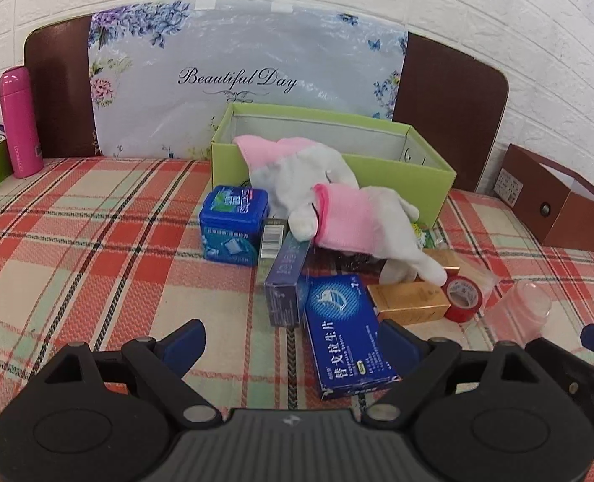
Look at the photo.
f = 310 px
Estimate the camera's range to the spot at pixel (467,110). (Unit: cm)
That's 42.8 cm.
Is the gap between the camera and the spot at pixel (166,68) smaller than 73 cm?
Yes
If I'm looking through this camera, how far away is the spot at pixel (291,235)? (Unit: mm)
Roughly 254 mm.
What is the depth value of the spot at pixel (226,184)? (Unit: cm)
Roughly 32.0 cm.
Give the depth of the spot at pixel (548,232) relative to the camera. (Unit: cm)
It's roughly 38.2 cm from the lens.
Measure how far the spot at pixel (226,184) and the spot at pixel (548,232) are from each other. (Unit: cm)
Just about 48.8 cm.
